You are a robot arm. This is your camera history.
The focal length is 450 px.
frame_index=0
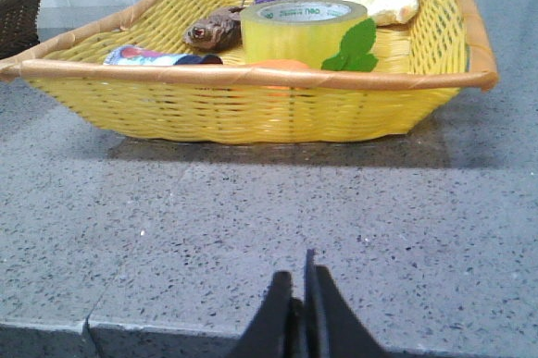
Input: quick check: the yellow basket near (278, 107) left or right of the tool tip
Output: Left
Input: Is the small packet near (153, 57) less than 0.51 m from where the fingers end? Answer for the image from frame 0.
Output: Yes
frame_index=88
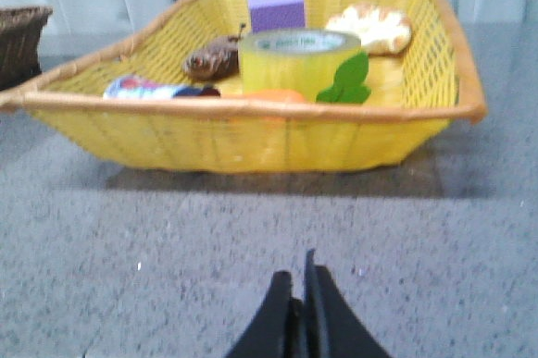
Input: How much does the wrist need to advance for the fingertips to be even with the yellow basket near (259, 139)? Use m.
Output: 0.169 m
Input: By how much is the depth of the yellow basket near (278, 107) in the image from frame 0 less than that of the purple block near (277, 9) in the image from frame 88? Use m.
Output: 0.221 m
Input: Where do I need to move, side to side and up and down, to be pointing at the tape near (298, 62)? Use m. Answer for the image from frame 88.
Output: 0.001 m left and 0.031 m up
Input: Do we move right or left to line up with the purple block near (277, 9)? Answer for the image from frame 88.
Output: Left
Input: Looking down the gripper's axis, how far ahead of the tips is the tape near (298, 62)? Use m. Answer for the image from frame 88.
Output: 0.276 m
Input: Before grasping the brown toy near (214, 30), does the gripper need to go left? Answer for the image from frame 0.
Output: Yes
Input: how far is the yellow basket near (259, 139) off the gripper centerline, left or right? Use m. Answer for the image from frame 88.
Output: 0.025 m left
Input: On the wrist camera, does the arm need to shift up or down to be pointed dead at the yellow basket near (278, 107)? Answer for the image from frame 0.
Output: Up
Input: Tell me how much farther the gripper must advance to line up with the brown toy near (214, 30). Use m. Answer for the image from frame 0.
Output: 0.375 m
